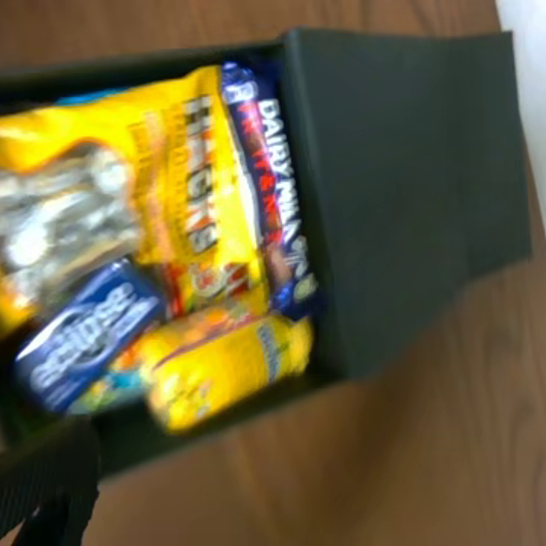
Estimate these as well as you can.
<question>Check whether the yellow packet at (207, 376) sits less than 10 in away from the jaw tips. (yes/no)</question>
<answer>yes</answer>
<question>Is the gripper to the left of the small blue packet at (65, 357) in the image? (yes/no)</question>
<answer>no</answer>
<question>How much further along its pointing direction must the tool tip go to reach the level of the small blue packet at (65, 357)?</question>
<answer>approximately 5.3 in</answer>
